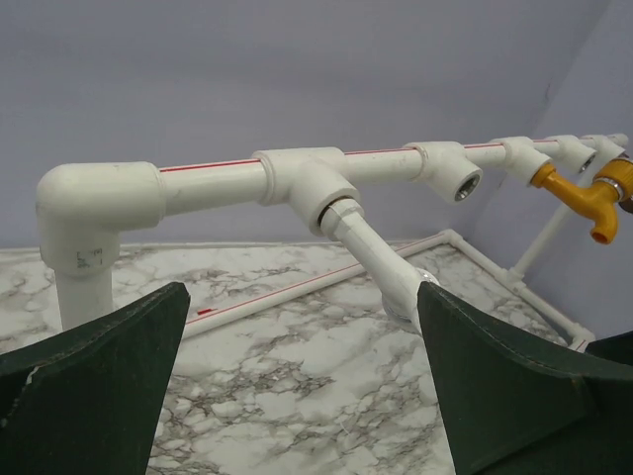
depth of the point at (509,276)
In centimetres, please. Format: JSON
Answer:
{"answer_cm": 90.5}
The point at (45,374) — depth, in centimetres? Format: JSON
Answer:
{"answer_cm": 7.4}
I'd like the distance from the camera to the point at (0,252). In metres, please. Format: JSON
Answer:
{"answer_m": 0.614}
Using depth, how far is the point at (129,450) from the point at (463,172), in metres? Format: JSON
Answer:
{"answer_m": 0.290}
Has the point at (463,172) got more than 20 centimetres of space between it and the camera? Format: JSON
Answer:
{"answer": true}
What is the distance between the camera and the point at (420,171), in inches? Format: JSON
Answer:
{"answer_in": 12.5}
